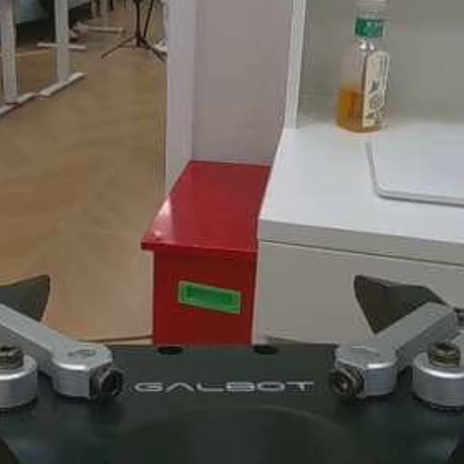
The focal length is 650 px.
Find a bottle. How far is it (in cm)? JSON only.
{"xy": [363, 72], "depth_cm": 96.8}
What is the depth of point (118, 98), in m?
3.959
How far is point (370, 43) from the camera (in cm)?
96.6
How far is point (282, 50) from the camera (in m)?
1.222
